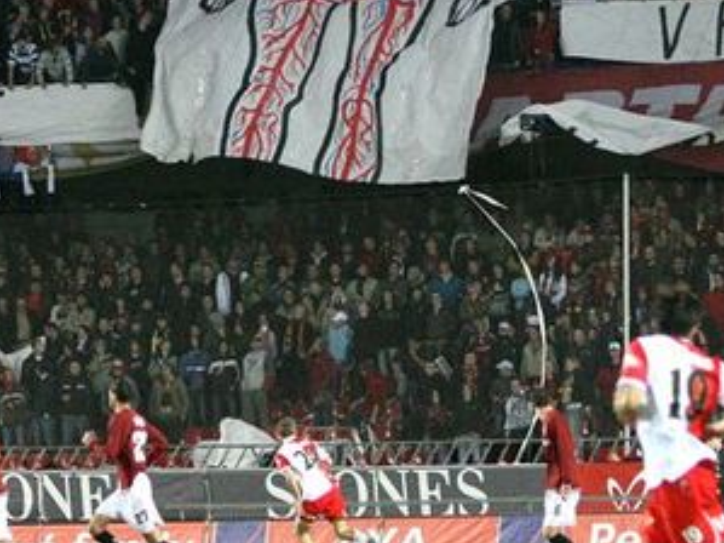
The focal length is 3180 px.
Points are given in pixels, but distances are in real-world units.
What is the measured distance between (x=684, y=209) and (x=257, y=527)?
8181 millimetres

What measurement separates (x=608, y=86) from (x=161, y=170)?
8.41m

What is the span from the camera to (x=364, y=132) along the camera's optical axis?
140 ft

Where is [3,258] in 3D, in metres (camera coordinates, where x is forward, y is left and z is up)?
(48.67, 5.49, 0.20)

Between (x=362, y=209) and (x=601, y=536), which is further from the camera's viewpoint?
(x=362, y=209)

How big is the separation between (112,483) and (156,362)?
391 cm

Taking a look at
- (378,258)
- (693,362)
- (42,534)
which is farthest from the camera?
(378,258)

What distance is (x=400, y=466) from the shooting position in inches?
1576

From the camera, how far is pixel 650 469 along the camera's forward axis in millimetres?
15946

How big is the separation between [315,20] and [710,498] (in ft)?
93.1

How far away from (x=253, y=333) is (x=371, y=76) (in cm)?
437

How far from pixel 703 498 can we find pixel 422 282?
1110 inches

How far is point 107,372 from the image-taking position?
1759 inches

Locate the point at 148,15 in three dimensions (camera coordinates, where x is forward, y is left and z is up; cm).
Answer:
(4696, 316, 378)

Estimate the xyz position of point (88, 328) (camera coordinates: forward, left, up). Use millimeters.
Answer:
(45891, 3951, -822)

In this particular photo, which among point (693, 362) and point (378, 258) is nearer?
point (693, 362)

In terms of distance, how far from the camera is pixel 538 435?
41.3 m

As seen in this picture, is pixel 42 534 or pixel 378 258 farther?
pixel 378 258

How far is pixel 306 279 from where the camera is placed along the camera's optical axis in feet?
149

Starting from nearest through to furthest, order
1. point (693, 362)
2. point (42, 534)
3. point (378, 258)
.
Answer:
point (693, 362), point (42, 534), point (378, 258)

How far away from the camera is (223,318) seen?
147ft

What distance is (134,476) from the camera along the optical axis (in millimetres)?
31567

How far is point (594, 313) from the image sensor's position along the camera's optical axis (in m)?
42.1
